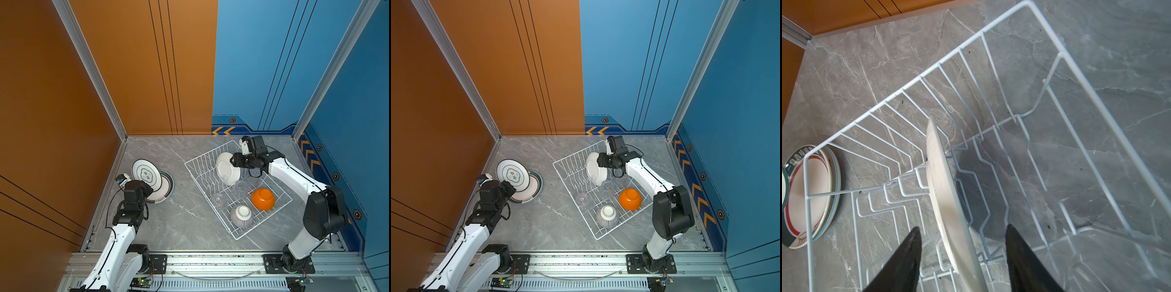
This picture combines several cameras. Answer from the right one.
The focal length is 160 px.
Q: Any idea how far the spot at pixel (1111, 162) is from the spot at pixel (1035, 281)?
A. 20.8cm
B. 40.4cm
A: A. 20.8cm
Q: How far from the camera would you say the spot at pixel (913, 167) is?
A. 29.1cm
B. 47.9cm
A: A. 29.1cm
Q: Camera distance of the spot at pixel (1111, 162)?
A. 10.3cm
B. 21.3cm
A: B. 21.3cm
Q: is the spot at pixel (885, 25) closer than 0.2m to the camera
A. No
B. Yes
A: A. No
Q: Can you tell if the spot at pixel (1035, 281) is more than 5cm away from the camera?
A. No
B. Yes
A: B. Yes
